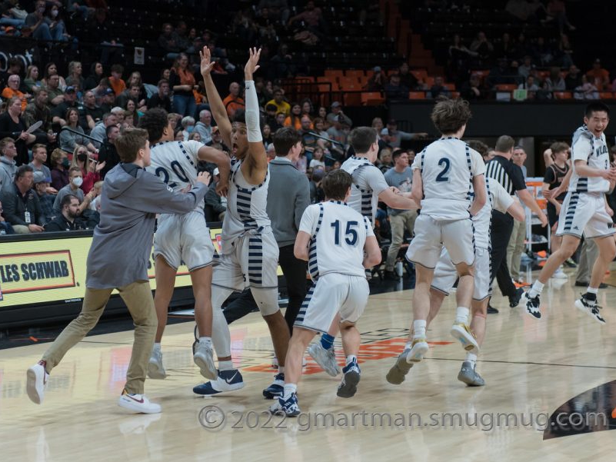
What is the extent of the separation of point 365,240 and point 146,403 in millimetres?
1856

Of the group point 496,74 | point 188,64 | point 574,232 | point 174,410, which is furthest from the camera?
point 496,74

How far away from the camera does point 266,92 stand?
783 inches

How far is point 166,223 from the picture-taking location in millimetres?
6943

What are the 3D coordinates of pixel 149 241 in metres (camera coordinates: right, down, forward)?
(-1.08, 0.07, 6.43)

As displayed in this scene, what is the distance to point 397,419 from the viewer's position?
6.17 metres

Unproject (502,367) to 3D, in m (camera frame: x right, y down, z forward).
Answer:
(1.63, 1.14, 7.92)

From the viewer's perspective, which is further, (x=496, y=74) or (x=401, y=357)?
(x=496, y=74)

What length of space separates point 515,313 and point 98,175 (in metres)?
6.03

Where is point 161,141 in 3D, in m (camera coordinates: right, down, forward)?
(-1.09, -0.67, 7.04)

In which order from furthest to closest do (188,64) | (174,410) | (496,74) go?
(496,74), (188,64), (174,410)

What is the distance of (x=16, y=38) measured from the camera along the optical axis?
15600 millimetres

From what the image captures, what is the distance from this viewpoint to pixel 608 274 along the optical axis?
14877 millimetres

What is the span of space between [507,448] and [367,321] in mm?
5286

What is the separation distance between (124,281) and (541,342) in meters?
4.58

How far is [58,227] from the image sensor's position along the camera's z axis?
37.4ft

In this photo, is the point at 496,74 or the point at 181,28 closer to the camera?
the point at 181,28

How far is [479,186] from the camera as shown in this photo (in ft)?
23.0

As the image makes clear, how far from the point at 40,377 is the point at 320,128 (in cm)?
1447

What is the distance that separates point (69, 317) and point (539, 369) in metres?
5.53

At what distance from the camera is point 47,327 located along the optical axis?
10.6 meters

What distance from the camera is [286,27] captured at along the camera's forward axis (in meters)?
24.2

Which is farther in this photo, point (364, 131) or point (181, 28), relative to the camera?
point (181, 28)
